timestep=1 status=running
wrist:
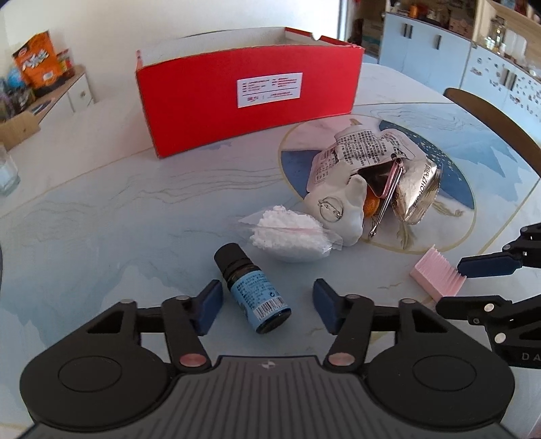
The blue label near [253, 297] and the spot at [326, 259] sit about 7.0 centimeters from each other.
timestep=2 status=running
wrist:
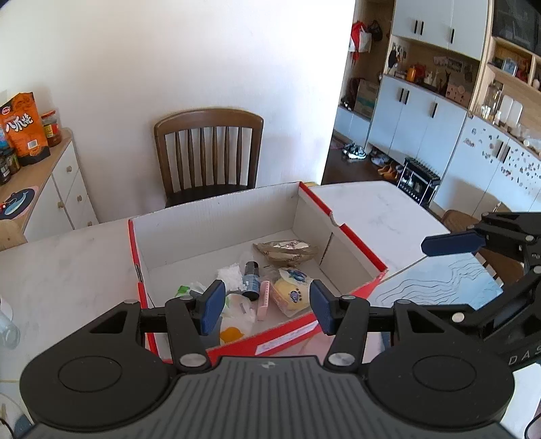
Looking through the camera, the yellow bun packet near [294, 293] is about 32.4 centimeters away.
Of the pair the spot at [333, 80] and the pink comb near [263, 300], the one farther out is the spot at [333, 80].
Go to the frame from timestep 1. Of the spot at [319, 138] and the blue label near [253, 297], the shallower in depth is the blue label near [253, 297].
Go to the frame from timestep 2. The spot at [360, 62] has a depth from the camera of 238.2 centimeters.
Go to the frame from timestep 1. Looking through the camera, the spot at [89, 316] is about 15.0 centimeters away.
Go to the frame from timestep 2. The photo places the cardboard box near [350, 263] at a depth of 34.7 centimeters.
